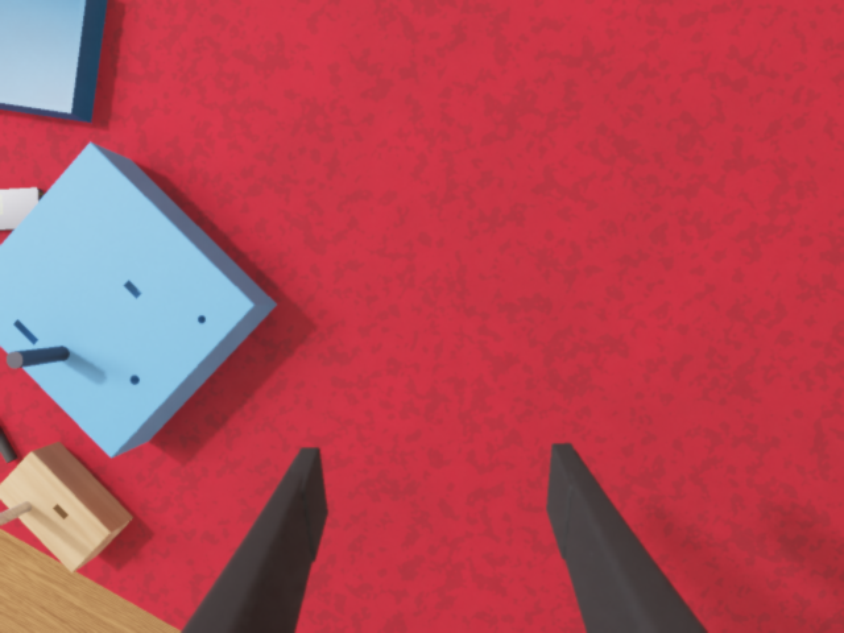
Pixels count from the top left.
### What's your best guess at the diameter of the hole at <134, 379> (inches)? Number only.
0.2

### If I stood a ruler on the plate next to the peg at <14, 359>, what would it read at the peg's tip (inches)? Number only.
1.0

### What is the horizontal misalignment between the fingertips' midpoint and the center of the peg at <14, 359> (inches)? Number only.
7.8

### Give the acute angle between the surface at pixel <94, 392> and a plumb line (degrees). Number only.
90

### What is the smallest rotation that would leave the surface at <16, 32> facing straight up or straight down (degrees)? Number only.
0

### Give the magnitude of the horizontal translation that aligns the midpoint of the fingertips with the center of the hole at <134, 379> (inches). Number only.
6.2

